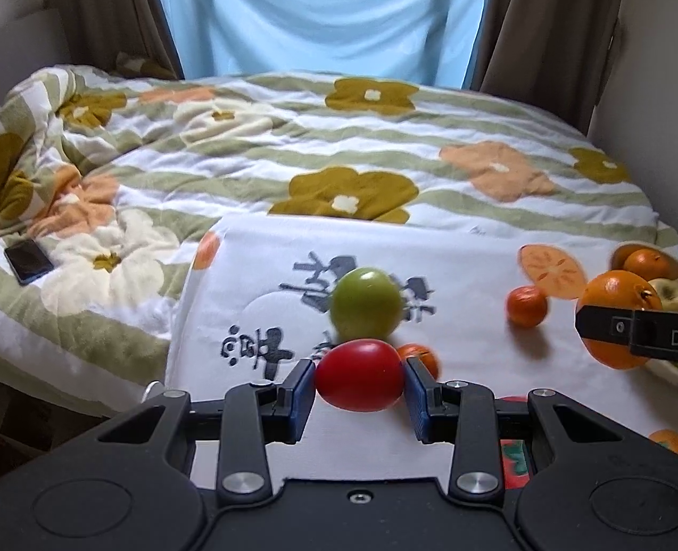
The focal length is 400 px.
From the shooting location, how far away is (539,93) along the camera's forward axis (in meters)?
1.31

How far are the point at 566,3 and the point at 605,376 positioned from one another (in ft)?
4.78

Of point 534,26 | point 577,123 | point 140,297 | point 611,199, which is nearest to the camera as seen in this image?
point 140,297

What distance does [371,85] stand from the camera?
1146 millimetres

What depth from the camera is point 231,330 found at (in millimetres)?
301

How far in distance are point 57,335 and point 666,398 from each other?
30.28 inches

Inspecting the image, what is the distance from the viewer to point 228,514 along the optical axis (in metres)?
0.06

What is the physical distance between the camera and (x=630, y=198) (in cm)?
81.0

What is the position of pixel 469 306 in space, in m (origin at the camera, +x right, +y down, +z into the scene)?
(0.114, 0.027, 0.333)

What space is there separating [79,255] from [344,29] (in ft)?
4.15

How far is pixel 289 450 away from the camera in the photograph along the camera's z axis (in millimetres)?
237

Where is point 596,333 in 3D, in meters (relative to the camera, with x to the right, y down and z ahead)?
(0.127, 0.029, 0.165)

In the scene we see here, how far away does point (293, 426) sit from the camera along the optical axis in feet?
0.34

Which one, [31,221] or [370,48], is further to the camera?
[370,48]

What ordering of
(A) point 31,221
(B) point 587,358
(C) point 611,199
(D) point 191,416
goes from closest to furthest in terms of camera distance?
(D) point 191,416
(B) point 587,358
(A) point 31,221
(C) point 611,199

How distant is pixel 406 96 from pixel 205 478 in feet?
3.79

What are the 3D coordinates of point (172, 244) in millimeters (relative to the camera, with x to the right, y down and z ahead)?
(-293, -54, 652)

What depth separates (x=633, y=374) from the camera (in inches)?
11.09

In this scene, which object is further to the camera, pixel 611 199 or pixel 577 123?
pixel 577 123

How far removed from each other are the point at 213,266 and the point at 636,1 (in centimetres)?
159.9

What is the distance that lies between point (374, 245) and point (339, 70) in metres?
1.33

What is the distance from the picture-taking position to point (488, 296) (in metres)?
0.34

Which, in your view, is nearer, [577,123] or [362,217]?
[362,217]
